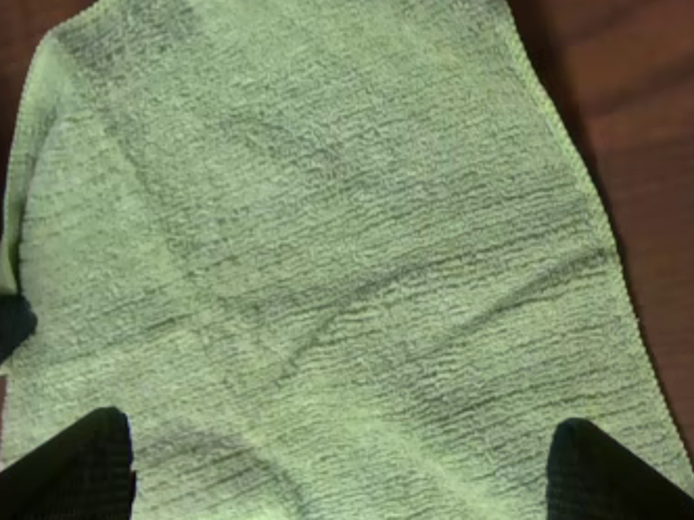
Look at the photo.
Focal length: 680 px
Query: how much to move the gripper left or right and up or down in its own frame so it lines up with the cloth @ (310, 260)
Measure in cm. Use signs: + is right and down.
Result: (-1.1, 4.3)
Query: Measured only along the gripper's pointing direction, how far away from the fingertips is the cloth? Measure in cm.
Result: 14.3
